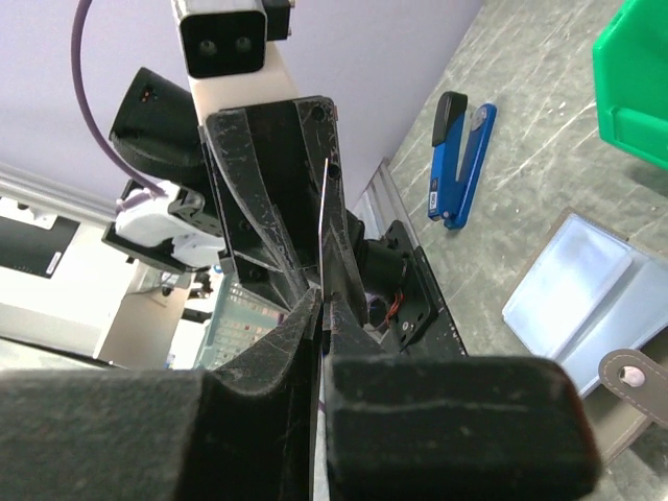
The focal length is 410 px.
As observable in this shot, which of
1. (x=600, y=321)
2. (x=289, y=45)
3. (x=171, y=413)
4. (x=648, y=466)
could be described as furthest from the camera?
(x=289, y=45)

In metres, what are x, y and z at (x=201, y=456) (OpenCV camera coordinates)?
(-0.010, 0.016, 0.030)

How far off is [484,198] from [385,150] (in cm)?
34.0

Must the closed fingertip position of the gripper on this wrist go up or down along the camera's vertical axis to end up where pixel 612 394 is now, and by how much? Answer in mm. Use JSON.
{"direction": "down", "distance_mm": 66}

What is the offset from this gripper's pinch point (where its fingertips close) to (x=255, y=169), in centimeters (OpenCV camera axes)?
(-4.1, -5.6, 5.8)

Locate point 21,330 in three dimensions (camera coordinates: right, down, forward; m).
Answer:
(-2.224, 0.574, 2.816)

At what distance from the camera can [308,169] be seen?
223mm

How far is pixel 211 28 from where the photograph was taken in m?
0.196

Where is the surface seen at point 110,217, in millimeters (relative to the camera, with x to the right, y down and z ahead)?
(-429, -55, 754)

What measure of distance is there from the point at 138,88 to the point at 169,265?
0.979 feet

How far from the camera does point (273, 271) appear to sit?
0.235 metres

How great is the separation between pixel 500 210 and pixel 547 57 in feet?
0.540

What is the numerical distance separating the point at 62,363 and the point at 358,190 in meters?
3.075

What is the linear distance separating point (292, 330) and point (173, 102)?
23.2cm

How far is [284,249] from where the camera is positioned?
20.1cm

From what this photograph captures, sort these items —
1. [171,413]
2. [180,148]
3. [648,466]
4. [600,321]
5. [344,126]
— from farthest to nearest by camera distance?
[344,126]
[180,148]
[600,321]
[648,466]
[171,413]

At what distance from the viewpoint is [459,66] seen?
0.592m

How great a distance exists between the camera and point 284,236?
7.91 inches

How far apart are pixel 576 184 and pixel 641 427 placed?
0.605 feet

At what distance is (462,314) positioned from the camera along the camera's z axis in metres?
0.396

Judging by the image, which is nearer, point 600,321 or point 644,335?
point 644,335

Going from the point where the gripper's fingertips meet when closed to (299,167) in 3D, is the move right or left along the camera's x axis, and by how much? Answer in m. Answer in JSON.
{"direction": "left", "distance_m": 0.020}

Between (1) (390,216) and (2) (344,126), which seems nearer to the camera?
(1) (390,216)

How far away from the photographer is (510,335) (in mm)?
331

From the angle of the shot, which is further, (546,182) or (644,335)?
(546,182)

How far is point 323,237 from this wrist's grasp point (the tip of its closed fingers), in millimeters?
54

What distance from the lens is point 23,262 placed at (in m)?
0.906
